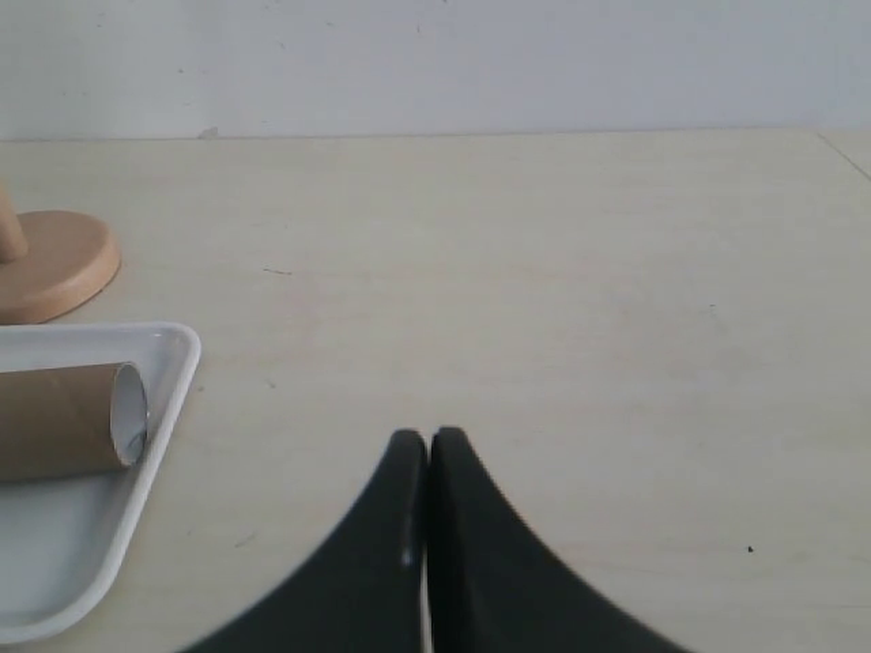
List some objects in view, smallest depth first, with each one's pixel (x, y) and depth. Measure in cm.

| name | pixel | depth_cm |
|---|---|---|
| white tray | [64, 543] | 30.5 |
| brown cardboard tube | [80, 419] | 30.6 |
| wooden paper towel holder | [52, 263] | 45.5 |

